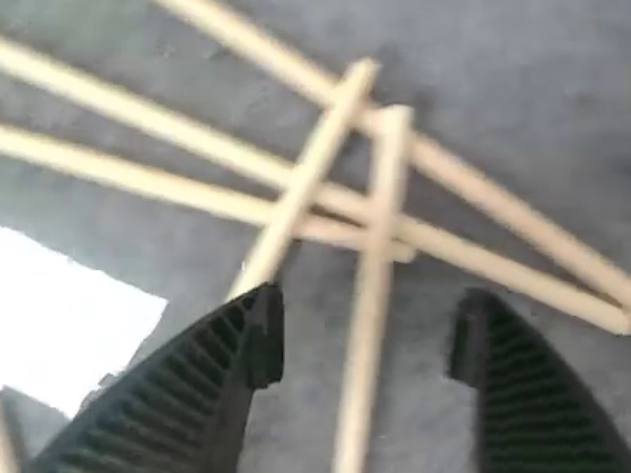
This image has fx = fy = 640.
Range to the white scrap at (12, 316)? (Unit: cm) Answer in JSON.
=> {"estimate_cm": 16.3}
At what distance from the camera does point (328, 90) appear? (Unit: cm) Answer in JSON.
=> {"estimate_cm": 14.7}
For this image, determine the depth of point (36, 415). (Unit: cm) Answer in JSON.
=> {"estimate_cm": 16.5}
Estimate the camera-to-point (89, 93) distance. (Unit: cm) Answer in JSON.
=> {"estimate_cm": 15.1}
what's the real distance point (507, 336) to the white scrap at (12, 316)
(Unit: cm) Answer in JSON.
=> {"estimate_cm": 11.9}
